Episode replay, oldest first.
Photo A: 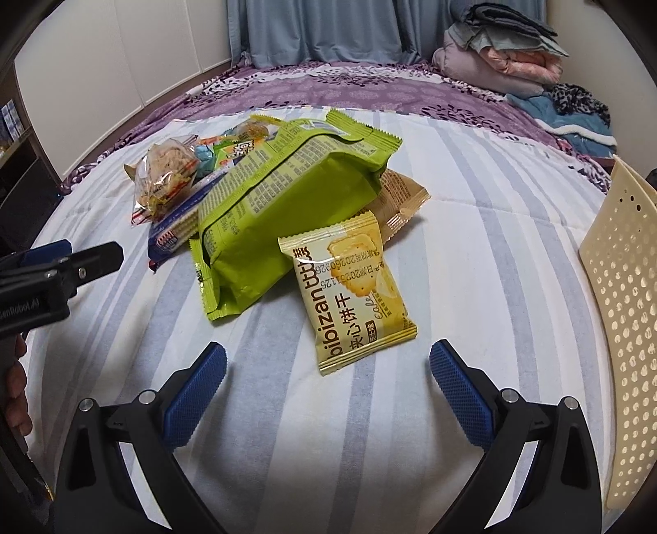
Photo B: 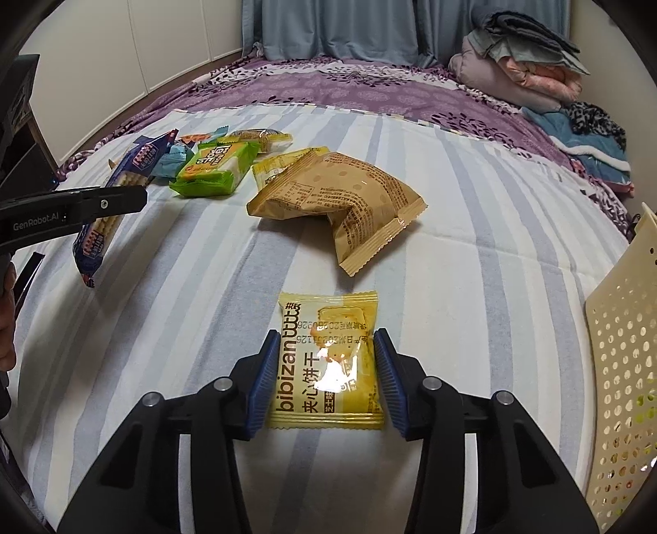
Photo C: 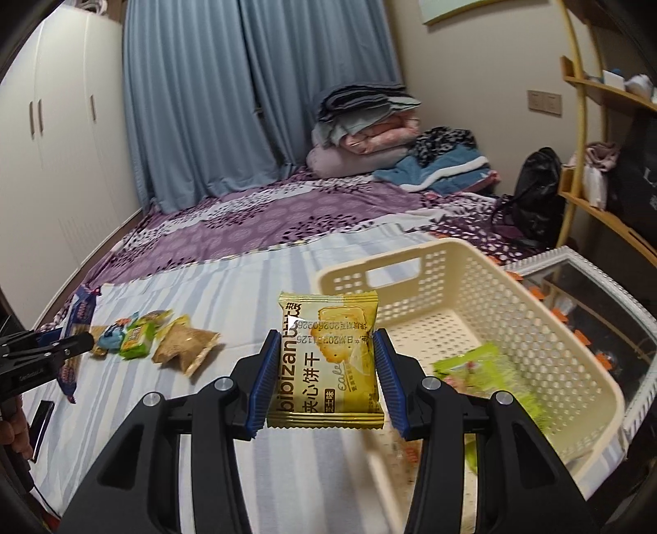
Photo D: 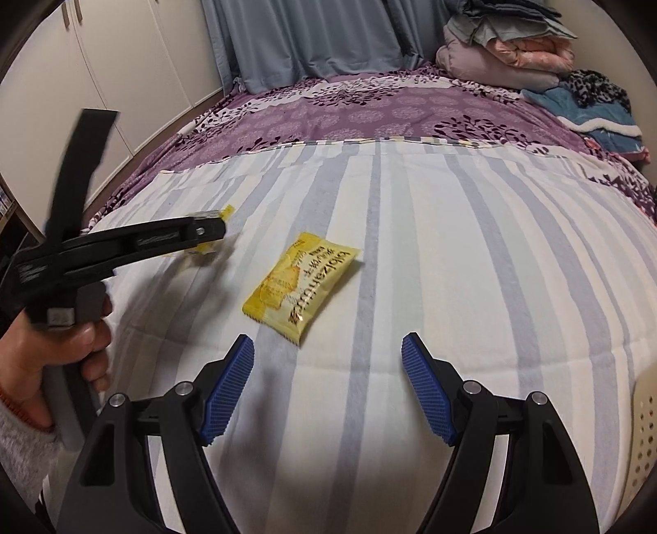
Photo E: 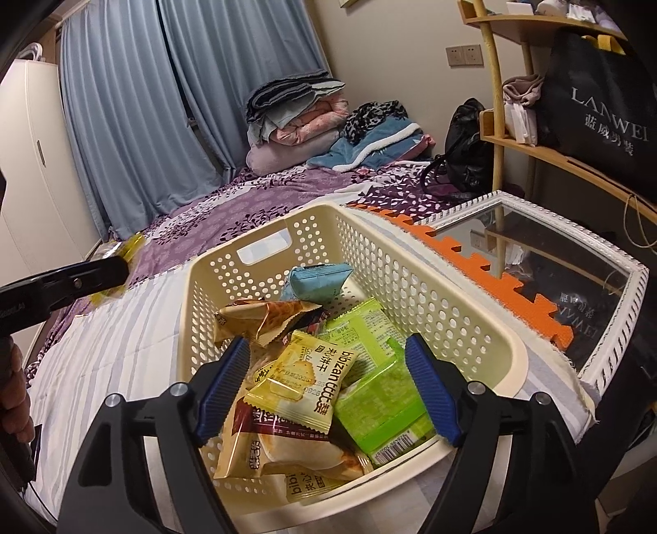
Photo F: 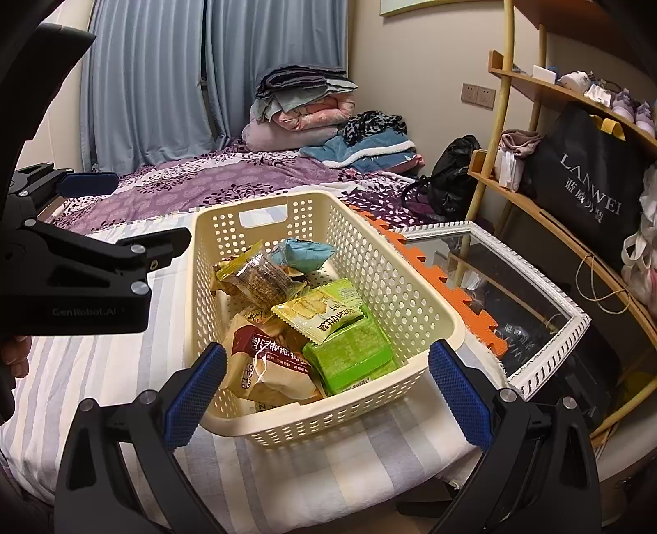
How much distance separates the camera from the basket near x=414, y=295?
About 8.4 in.

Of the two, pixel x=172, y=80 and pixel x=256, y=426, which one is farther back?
Pixel x=172, y=80.

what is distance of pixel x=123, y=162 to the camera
About 42.4 in.

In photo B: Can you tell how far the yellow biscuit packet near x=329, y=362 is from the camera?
About 4.4 in.

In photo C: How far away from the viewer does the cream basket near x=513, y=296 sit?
About 7.9 in.

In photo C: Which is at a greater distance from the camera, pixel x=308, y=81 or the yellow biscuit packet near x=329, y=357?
Pixel x=308, y=81.

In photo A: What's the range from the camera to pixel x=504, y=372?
About 4.2 in.

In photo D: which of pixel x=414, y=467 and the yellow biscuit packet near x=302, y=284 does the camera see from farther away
The yellow biscuit packet near x=302, y=284.

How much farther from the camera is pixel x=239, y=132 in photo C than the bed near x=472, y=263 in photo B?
44.6 in.

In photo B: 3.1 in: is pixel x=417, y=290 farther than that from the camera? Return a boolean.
True

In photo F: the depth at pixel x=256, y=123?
About 48.8 in.

